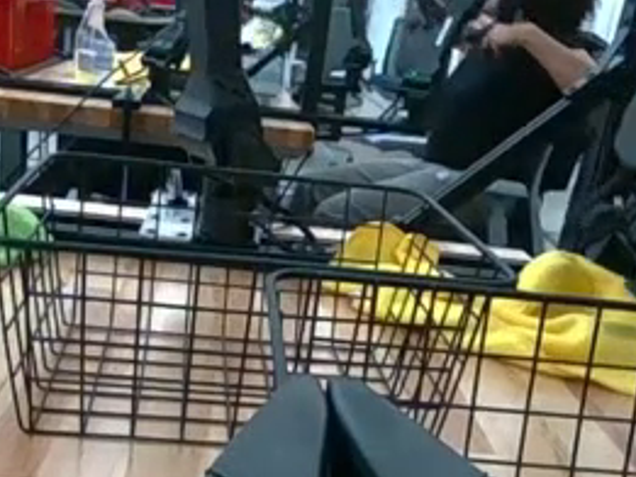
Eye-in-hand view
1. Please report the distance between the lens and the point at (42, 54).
approximately 240.2 centimetres
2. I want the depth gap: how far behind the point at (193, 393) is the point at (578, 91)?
approximately 24.1 centimetres
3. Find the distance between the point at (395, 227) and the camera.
approximately 77.3 centimetres
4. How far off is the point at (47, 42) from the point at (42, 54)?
approximately 4.7 centimetres
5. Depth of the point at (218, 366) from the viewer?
approximately 55.5 centimetres
